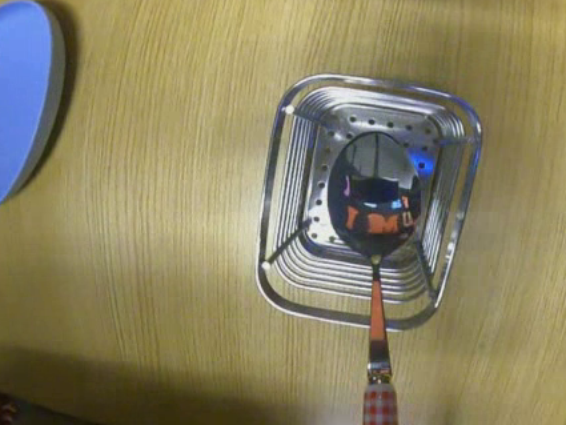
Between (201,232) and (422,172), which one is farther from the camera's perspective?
(201,232)

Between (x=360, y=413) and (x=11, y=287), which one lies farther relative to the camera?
(x=11, y=287)

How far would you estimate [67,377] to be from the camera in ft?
1.158

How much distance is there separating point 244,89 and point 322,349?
0.664ft

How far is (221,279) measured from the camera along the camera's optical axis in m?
0.291

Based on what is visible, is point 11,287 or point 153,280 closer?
point 153,280

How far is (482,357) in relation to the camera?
0.255m

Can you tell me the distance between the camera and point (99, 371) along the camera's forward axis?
34.0 centimetres

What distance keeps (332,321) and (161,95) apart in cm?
20.7

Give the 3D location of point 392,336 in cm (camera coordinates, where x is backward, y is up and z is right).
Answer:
(-27.0, -9.3, 7.1)

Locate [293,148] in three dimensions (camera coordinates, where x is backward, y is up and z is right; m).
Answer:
(-0.261, 0.044, 0.005)

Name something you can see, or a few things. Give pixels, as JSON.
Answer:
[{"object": "spoon", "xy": [380, 340]}, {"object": "blue plate", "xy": [19, 121]}, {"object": "wire cutlery holder", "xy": [318, 288]}]

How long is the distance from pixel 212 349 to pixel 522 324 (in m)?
0.221

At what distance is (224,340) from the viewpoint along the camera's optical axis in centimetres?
30.1

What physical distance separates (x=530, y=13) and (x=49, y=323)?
44.5 cm

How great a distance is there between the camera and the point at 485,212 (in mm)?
237

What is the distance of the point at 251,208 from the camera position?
27.6 centimetres

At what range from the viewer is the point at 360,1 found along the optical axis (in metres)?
0.233
